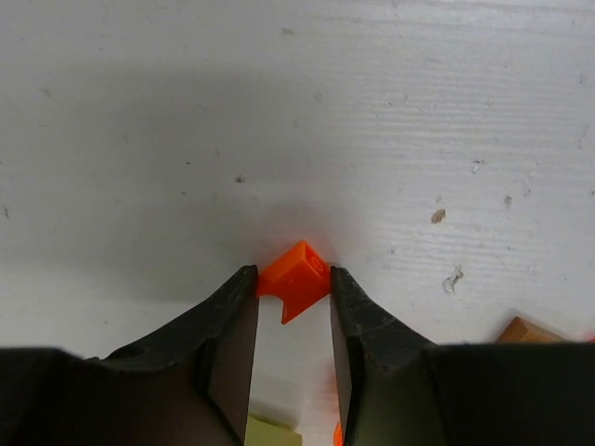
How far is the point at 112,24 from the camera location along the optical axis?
12.2 centimetres

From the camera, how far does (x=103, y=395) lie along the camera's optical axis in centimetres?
3.2

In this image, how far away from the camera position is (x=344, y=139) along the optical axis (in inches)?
5.23

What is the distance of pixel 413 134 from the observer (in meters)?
0.132

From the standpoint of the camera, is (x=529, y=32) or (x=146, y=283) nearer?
(x=529, y=32)

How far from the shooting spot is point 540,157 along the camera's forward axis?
13.3 cm

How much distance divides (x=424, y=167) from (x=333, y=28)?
53mm

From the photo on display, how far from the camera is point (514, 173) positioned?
0.135 metres

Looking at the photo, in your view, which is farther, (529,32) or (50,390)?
(529,32)

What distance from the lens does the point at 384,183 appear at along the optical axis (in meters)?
0.138

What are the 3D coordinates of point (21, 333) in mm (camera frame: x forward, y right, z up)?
(164, -112, -45)

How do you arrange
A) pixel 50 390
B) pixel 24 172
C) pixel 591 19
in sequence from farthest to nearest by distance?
pixel 24 172 → pixel 591 19 → pixel 50 390

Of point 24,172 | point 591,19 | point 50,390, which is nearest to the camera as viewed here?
point 50,390

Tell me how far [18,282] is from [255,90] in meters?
0.117

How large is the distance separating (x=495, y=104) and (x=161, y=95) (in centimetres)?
10.7

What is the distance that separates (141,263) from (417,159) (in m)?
0.106

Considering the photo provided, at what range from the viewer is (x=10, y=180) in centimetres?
14.1

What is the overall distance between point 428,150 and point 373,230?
3.3cm

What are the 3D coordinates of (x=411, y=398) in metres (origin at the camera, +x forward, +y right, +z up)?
(0.031, 0.009, -0.014)

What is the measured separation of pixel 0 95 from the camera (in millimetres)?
131

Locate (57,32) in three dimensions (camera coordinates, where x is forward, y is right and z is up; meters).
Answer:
(0.124, -0.073, 0.057)

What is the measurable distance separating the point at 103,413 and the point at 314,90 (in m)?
0.114

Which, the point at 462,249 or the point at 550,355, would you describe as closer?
the point at 550,355
